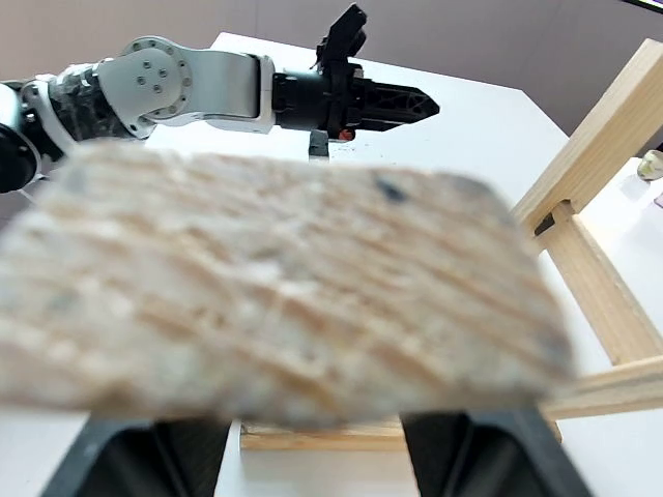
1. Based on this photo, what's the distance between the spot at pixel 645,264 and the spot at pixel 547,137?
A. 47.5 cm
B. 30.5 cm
B
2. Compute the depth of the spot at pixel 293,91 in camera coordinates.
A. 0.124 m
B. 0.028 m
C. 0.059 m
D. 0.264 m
D
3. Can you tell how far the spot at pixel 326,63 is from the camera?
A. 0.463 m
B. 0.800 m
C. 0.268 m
C
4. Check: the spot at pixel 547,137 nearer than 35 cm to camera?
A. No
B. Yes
A
